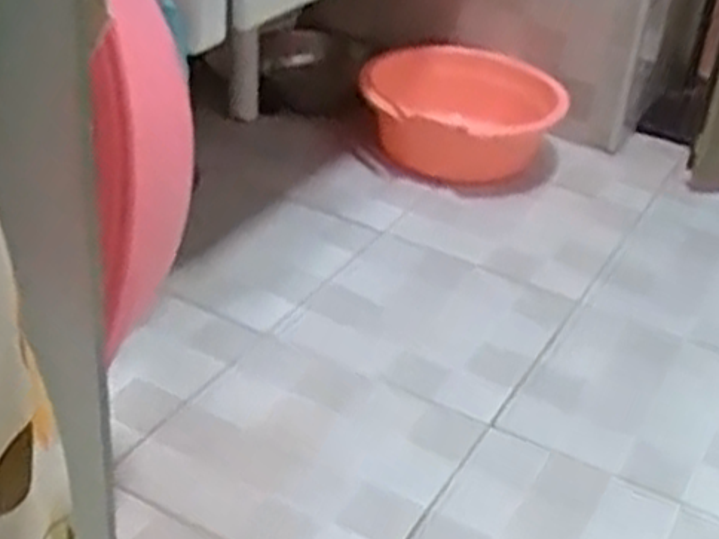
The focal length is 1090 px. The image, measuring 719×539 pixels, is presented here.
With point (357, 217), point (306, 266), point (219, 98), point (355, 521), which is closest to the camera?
point (355, 521)

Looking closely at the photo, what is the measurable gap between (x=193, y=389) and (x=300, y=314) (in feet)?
0.641

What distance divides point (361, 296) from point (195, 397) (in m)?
0.277

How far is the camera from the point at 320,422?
1.221 m

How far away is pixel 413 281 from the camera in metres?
1.469

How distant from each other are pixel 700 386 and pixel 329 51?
963 mm

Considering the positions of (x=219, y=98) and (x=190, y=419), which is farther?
(x=219, y=98)

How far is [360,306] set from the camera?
1384mm

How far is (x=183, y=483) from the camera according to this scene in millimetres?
1108

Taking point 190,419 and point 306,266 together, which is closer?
point 190,419

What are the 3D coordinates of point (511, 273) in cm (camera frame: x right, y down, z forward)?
(20.6, 0.6, 146.2)

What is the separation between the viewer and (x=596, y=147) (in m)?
1.957

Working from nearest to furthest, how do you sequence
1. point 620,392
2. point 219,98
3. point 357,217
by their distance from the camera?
point 620,392, point 357,217, point 219,98

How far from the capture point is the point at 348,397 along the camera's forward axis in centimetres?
126.1

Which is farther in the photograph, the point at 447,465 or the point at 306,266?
the point at 306,266

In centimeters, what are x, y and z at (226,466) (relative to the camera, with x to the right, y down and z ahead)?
(-13.8, 20.6, 114.2)

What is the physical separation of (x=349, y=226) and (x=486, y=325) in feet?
1.074

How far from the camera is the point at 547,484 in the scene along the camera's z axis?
114.7 centimetres

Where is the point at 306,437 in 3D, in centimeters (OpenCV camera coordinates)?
(-5.7, 18.3, 119.0)

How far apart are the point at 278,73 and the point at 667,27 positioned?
40.43 inches

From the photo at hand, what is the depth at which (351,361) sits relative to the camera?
1333mm

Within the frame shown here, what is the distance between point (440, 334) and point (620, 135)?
0.706 meters

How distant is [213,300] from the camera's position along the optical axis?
4.620 feet
